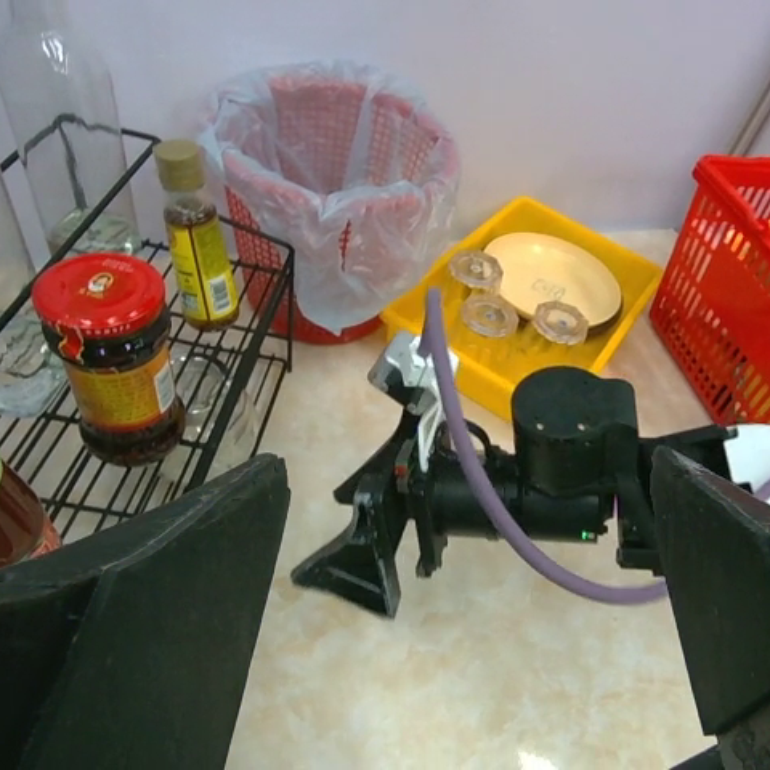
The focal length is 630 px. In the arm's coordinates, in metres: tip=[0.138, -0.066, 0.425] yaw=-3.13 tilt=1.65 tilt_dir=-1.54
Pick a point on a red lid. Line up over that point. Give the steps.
Red lid: pixel (95, 295)
Where the gripper would land: below the image
Offset right in the image ~ -0.181 m
Offset up in the image ~ 0.182 m
Image right, in the arm's axes = (cos(yaw), sin(yaw)) = (cos(-3.13), sin(-3.13)) = (-1.000, -0.012)
Image up, in the arm's axes = (-sin(yaw), cos(yaw)) = (0.012, -1.000)
Move = offset right * image right + offset up * image up = -0.181 * (-1.000, -0.012) + 0.182 * (0.012, -1.000) = (0.183, -0.180) m
Goal = tip + move = (0.138, -0.066) + (0.183, -0.180) = (0.321, -0.246) m
Distance to move = sqrt(0.183**2 + (-0.180)**2) = 0.257 m
Lined up already (within 0.02 m)? 0.257 >= 0.02, so no
